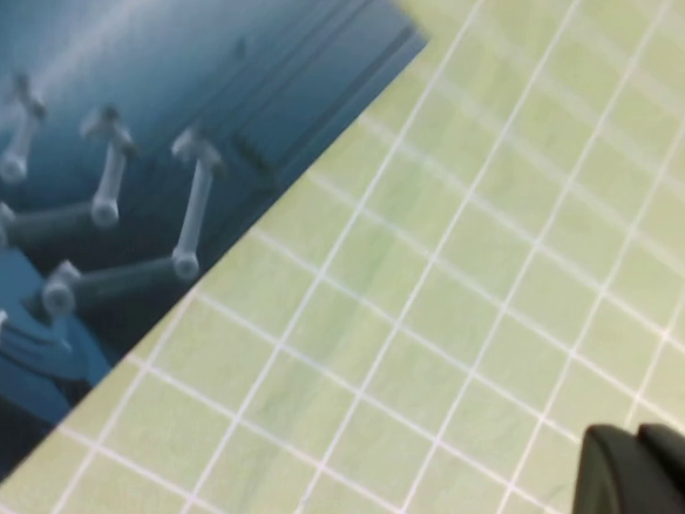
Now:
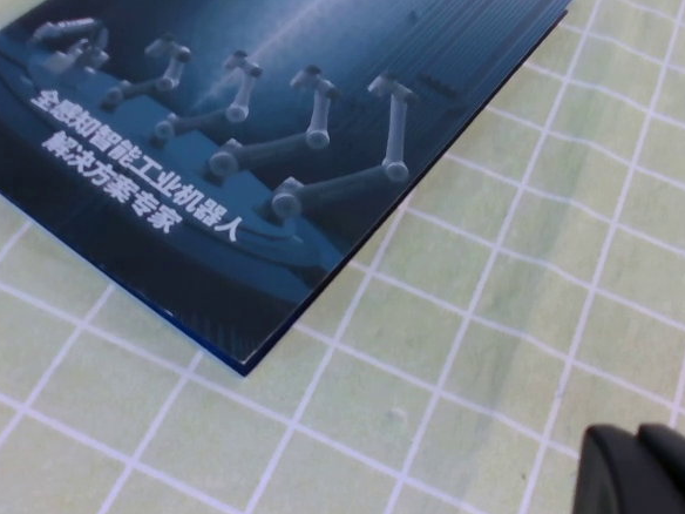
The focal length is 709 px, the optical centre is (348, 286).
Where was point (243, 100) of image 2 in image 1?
[21, 150]
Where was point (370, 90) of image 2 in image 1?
[174, 152]
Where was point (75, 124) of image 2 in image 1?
out of view
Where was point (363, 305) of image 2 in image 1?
[131, 407]
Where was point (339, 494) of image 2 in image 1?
out of view
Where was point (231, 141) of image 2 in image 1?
[1, 206]
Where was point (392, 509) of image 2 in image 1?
out of view
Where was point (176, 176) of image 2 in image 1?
out of view
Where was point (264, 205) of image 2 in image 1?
[33, 298]
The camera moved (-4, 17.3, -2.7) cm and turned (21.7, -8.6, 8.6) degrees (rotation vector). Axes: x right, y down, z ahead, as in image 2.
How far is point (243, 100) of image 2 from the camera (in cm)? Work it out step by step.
Same point in image 1: (21, 150)
Lens distortion: small
With the camera's turn undone = (21, 150) rotated by (-21.7, 8.6, -8.6) degrees = (144, 462)
Shift in y = 462 - 100 = 362 px
Pixels from centre = 462 - 286 = 176 px
Depth = (focal length * move down - pixels from centre * move ahead) / shift = (709 * 17.3 - 176 * (-2.7)) / 362 = (12265.7 - (-475.2)) / 362 = 12740.9 / 362 = 35.2 cm
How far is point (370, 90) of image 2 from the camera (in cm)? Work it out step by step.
Same point in image 1: (174, 152)
Lens distortion: small
With the camera's turn undone = (174, 152) rotated by (-21.7, 8.6, -8.6) degrees = (286, 443)
Shift in y = 443 - 90 = 353 px
Pixels from centre = 443 - 286 = 157 px
Depth = (focal length * move down - pixels from centre * move ahead) / shift = (709 * 17.3 - 157 * (-2.7)) / 353 = (12265.7 - (-423.9)) / 353 = 12689.6 / 353 = 35.9 cm
